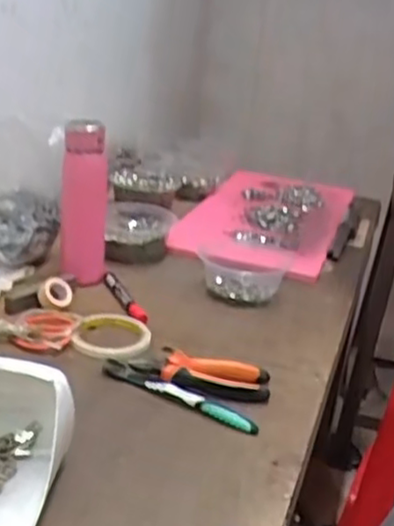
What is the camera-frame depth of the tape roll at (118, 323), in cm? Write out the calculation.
Opposite edges: (71, 337), (151, 337)
Actual size across the line of sight ≈ 9.7 cm
Size in pixels = 151 - 71 = 80 px
Focal length ≈ 690 px
Distance = focal length * actual size / size in pixels = 690 * 9.7 / 80 = 83.7 cm
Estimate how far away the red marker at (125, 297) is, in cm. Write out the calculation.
Opposite edges: (104, 274), (146, 323)
Actual size across the line of sight ≈ 8.7 cm
Size in pixels = sqrt((146 - 104)^2 + (323 - 274)^2) = 65 px
Distance = focal length * actual size / size in pixels = 690 * 8.7 / 65 = 92.4 cm
